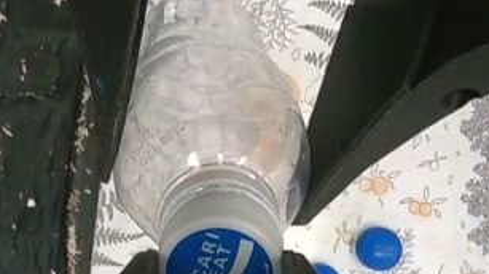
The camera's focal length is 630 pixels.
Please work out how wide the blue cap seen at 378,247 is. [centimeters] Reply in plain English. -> In reality, the blue cap seen at 378,247 is 3.1 centimeters wide.
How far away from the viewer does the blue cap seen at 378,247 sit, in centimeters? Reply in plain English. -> From the lens, the blue cap seen at 378,247 is about 43.0 centimeters away.
